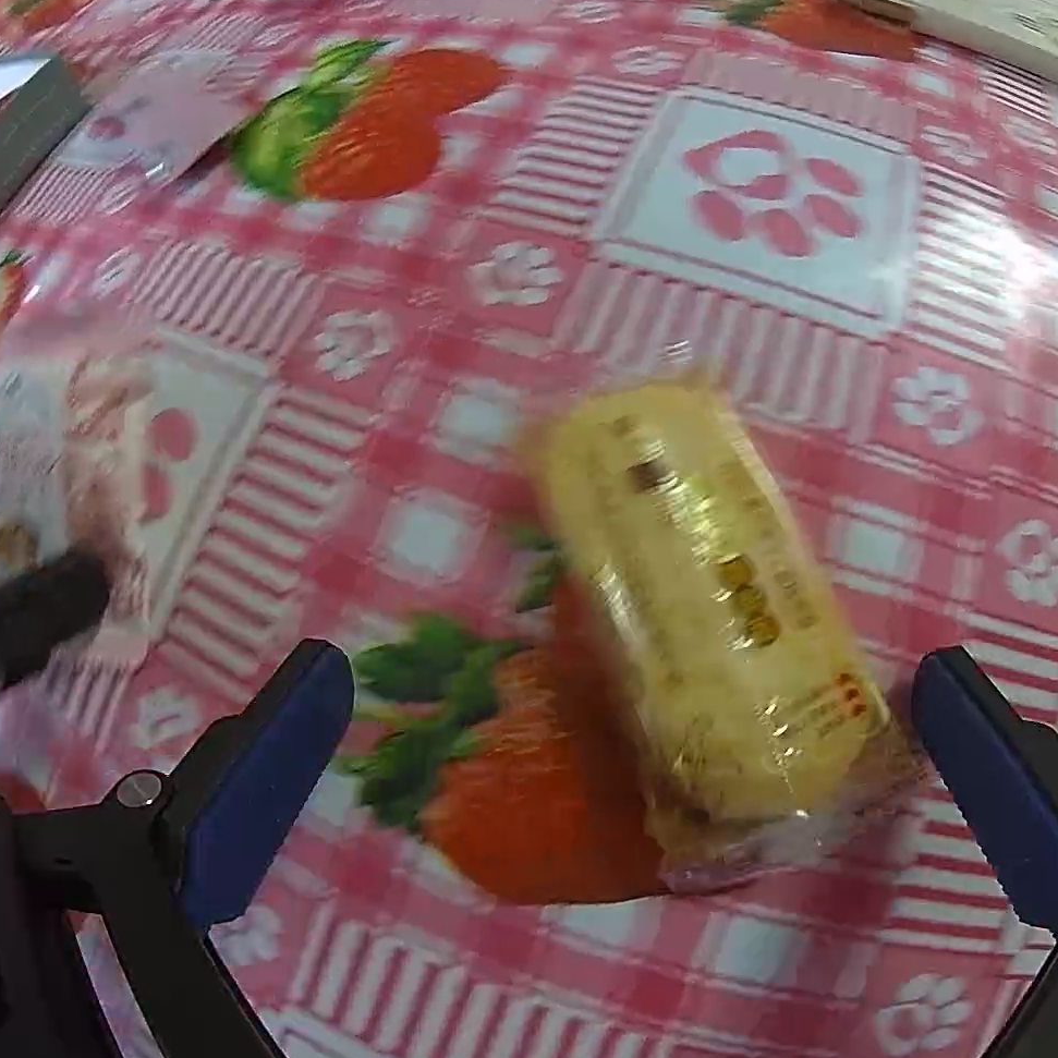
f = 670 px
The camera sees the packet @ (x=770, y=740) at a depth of 9.5 cm.
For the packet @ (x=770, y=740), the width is 3.8 cm.
